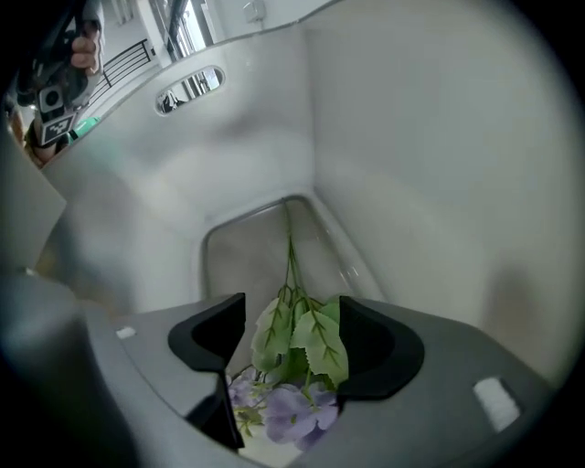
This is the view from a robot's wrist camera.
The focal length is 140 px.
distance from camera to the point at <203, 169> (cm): 18
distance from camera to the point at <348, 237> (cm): 19
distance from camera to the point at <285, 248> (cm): 20
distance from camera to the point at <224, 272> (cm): 20
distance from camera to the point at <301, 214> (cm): 23
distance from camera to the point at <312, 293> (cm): 17
